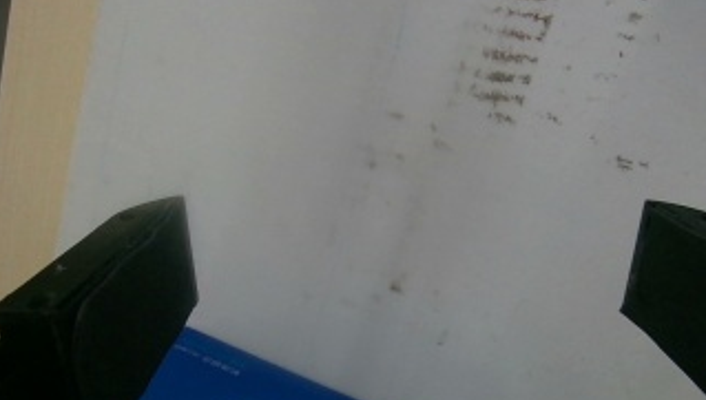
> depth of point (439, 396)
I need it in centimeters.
about 29.1cm
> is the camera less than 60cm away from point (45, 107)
yep
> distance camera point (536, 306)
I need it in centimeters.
about 27.0cm
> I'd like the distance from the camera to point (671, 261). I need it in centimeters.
about 8.2cm
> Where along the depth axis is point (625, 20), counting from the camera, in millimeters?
about 242mm
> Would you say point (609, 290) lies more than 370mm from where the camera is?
nope
